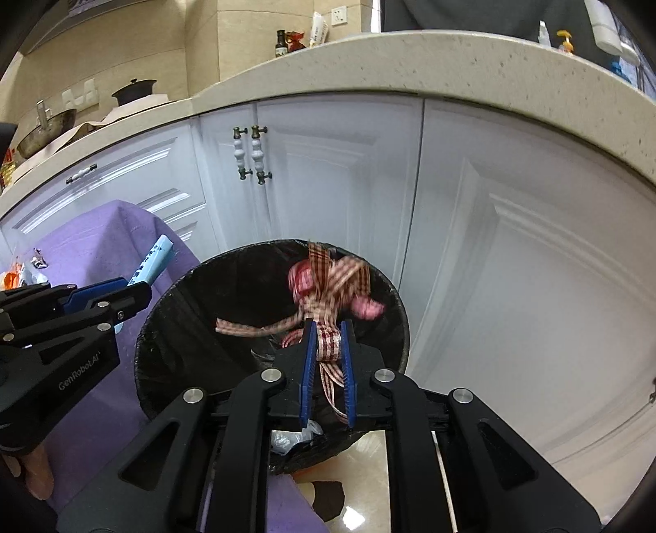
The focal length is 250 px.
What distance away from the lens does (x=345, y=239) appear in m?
0.386

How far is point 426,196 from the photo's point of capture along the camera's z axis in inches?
9.89

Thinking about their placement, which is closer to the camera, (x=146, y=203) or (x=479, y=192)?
(x=479, y=192)

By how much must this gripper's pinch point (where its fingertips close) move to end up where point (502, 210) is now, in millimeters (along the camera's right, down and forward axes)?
(158, -87, 61)

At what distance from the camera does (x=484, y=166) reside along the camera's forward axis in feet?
0.610

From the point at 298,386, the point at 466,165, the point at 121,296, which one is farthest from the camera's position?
the point at 466,165

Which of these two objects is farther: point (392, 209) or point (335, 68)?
point (392, 209)

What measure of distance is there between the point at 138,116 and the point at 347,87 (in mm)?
672

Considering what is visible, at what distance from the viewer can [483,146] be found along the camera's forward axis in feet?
0.579

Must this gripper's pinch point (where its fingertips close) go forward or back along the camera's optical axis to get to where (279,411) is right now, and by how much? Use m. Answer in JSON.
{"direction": "back", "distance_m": 0.065}

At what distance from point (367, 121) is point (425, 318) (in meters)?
0.265

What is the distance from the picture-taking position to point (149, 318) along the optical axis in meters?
0.220

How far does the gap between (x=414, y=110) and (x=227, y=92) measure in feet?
1.324

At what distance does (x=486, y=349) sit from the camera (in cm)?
26.1

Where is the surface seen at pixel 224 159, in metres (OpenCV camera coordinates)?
(-0.285, -0.286, 0.602)

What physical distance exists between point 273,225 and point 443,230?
0.390m

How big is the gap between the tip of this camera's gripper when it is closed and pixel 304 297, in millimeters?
27

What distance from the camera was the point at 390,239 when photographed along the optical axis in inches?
12.55

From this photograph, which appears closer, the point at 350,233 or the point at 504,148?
the point at 504,148

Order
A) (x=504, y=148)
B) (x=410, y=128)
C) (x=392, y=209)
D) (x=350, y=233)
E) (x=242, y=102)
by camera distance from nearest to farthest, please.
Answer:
(x=504, y=148) < (x=410, y=128) < (x=392, y=209) < (x=350, y=233) < (x=242, y=102)

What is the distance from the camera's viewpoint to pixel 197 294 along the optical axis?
0.933 ft

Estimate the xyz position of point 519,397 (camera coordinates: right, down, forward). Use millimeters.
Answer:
(257, 179, 234)

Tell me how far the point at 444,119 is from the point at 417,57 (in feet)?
0.218

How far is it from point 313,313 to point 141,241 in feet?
1.451

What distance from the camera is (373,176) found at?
11.49 inches

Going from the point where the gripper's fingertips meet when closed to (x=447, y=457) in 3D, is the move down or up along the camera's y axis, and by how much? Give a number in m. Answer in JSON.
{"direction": "down", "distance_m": 0.021}

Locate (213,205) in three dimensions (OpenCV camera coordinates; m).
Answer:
(-0.414, -0.213, 0.824)
